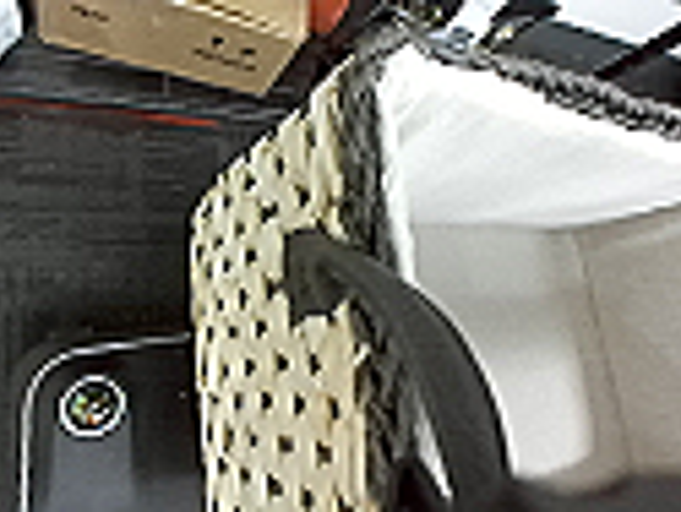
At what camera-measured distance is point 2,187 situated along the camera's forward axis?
678 millimetres

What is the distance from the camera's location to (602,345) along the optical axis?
0.440m

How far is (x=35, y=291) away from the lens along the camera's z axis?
0.660m

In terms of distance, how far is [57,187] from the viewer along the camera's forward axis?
70.7 cm

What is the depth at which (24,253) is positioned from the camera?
65.9 centimetres

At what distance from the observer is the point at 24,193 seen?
0.688 metres

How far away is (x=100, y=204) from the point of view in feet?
2.383

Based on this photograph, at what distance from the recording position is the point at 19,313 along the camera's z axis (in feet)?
2.147
